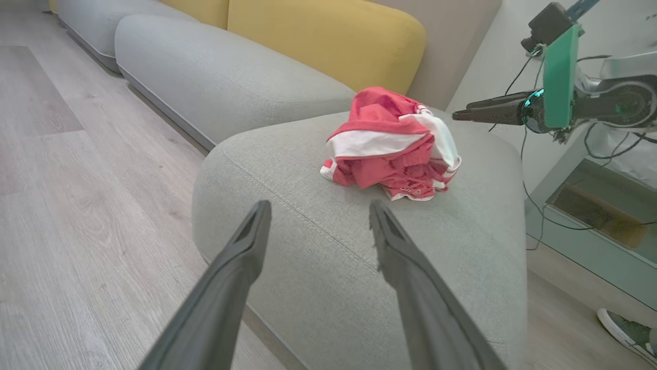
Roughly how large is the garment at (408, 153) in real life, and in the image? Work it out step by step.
True size ~ 17.7 cm
Edge pixels: (339, 127), (456, 171)
Size in pixels = sqrt((456 - 339)**2 + (171 - 127)**2) = 125 px
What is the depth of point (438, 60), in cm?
111.3
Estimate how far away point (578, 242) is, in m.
1.077
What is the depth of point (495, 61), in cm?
117.3
